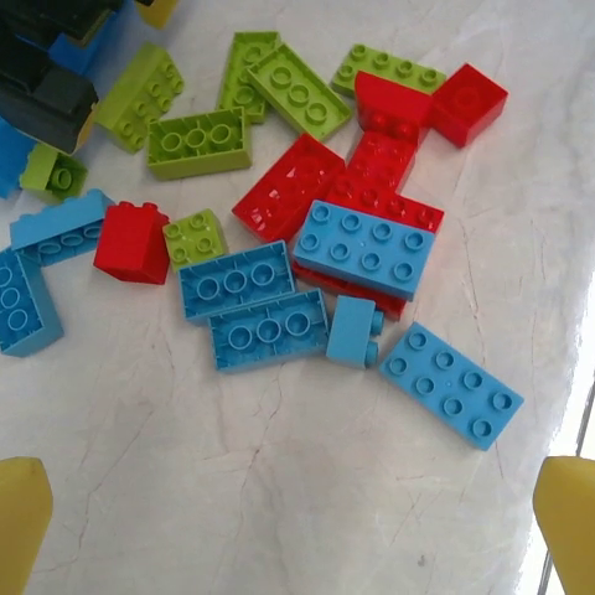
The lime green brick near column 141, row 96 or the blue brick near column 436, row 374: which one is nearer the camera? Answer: the blue brick
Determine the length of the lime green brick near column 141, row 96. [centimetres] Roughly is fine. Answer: ~6 cm
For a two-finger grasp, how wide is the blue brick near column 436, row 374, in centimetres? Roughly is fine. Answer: ~3 cm
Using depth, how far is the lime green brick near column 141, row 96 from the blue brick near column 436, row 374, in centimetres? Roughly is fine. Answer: ~25 cm
